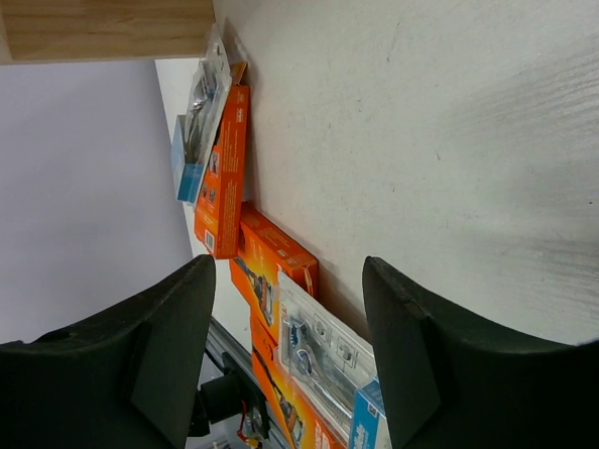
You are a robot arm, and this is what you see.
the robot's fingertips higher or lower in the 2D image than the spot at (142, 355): higher
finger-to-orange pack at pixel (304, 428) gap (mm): 276
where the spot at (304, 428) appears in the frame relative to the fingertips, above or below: below
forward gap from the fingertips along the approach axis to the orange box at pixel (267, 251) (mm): 114
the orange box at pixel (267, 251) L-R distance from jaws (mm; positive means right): -16
